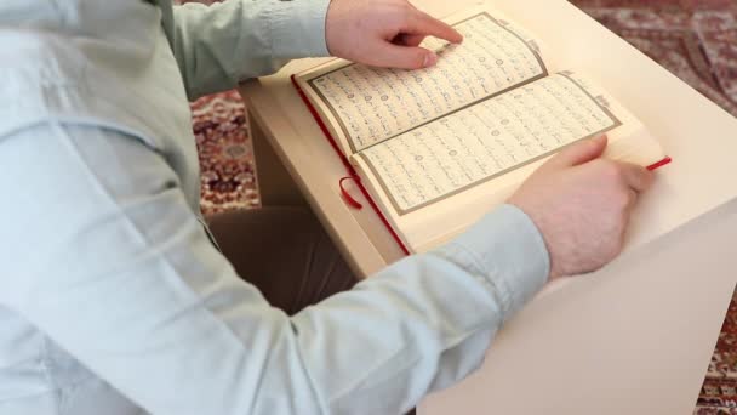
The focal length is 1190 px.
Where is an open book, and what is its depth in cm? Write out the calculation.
Location: (464, 126)
Edges: (330, 137), (628, 112)
Size in pixels = √((628 - 330)² + (137 - 112)²) = 299 px
Actual size ≈ 26.6 cm
Depth = focal length · actual size / size in pixels = 1190 · 26.6 / 299 = 105.9 cm
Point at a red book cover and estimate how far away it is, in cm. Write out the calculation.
Location: (356, 177)
Edges: (338, 155), (669, 163)
Size in pixels = √((669 - 338)² + (163 - 155)²) = 331 px
Actual size ≈ 29.5 cm
Depth = focal length · actual size / size in pixels = 1190 · 29.5 / 331 = 106.1 cm
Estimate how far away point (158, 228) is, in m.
0.824
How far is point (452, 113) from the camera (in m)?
1.087
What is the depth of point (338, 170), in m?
1.080
